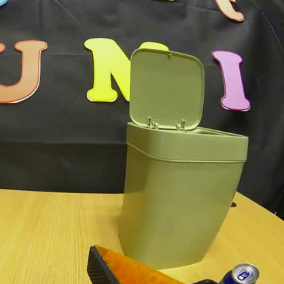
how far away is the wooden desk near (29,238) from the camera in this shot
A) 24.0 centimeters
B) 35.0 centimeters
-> B)
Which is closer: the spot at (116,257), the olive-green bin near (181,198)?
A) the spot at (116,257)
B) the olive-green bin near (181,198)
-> A)
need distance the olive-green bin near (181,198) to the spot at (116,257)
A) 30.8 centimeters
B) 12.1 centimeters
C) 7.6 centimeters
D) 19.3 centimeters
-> D)
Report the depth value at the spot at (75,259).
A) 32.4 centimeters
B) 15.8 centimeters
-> A)
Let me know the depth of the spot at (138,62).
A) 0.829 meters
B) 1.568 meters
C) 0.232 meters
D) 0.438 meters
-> D)
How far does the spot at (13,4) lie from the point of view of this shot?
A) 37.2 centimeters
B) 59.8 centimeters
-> B)
